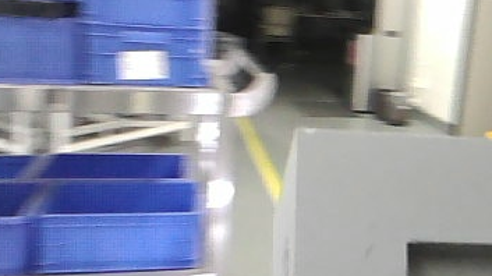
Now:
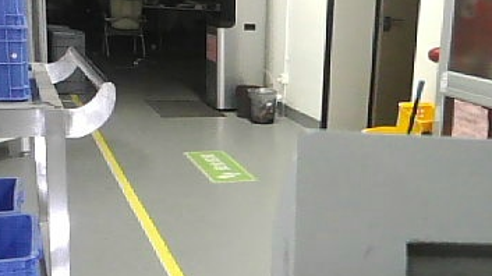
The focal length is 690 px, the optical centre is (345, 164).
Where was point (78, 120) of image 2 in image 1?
[238, 102]
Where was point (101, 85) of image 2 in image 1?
[262, 76]
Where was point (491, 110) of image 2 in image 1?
out of view
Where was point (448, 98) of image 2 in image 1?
out of view
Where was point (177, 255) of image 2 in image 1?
hidden
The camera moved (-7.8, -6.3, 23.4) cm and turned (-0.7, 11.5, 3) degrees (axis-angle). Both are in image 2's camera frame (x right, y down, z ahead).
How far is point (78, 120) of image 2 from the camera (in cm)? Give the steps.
In image 1: (238, 102)
Lens distortion: small
Without the rotation = (238, 102) rotated by (0.7, -11.5, -3) degrees = (86, 100)
Disparity in y = 100 - 120 = -20 px
Pixels from centre = 100 - 164 = -64 px
Depth = (focal length * move down - pixels from centre * move ahead) / disparity = (690 * (-6.3) - (-64) * 23.4) / (-20) = (-4347 - (-1497.6)) / (-20) = -2849.4 / (-20) = 142.5 cm
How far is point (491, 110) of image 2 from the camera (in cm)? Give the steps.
In image 1: out of view, so can't triangulate
Depth ~ 319.5 cm
